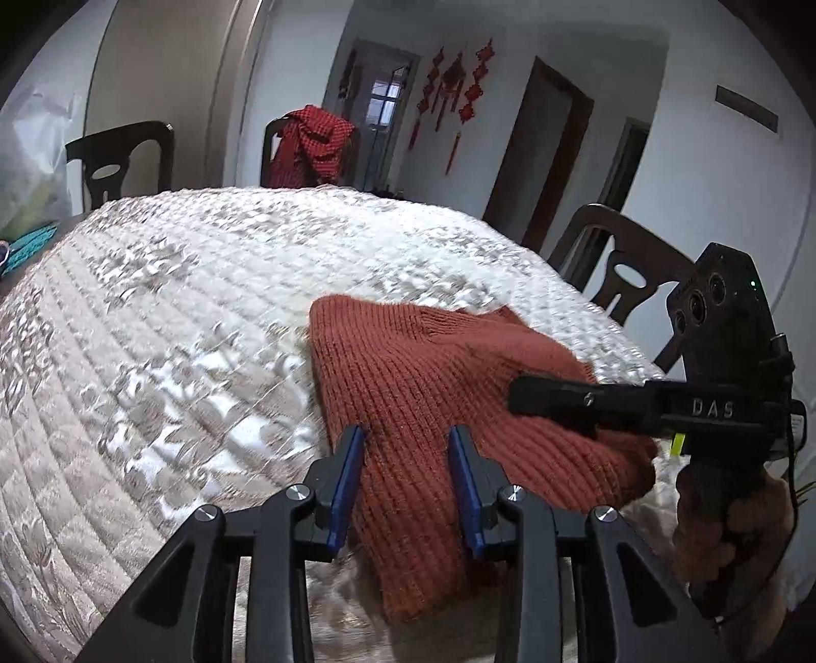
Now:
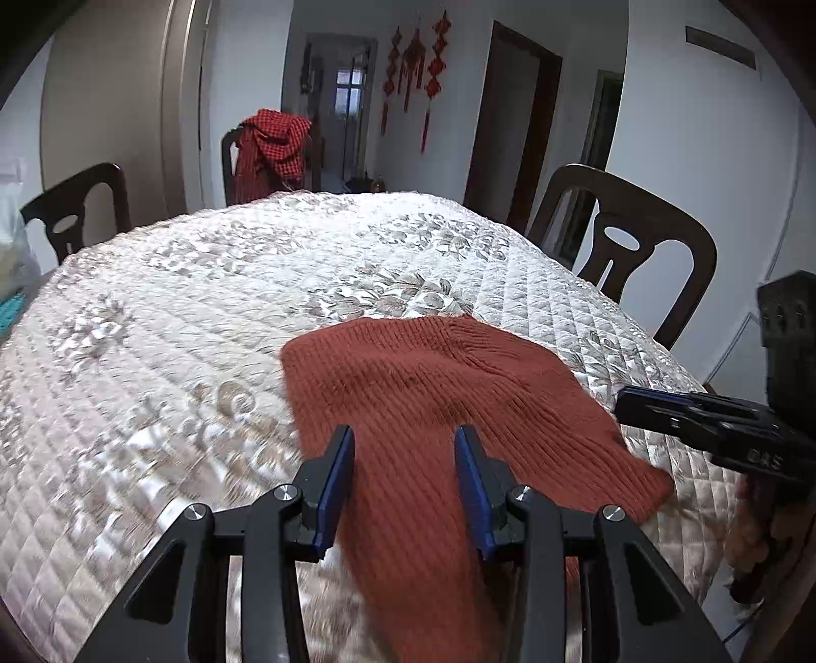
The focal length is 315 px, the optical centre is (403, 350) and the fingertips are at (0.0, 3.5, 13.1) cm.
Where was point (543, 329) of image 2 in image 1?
[563, 334]
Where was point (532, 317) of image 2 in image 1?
[554, 324]
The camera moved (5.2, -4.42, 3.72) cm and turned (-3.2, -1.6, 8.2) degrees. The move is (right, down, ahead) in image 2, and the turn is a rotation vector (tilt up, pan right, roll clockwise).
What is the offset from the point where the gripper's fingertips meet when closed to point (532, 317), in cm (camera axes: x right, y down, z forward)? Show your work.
Match in image 1: (554, 324)
Lens distortion: too large to triangulate
Depth by eye ≈ 31.0 cm
Right of the camera ≈ 13.5 cm
Down from the camera ≈ -3.5 cm
From the fingertips = (right, down, depth) − fingertips = (13.5, -3.5, 31.0) − (0.0, 3.5, 13.1) = (13.5, -7.0, 17.9) cm
Between the fingers? no
